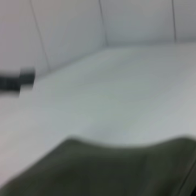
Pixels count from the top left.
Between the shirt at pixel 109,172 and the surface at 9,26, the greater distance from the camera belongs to the surface at 9,26.
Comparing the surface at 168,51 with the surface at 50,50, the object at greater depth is the surface at 50,50.
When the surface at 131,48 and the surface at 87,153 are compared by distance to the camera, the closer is the surface at 87,153.
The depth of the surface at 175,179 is 29 centimeters.
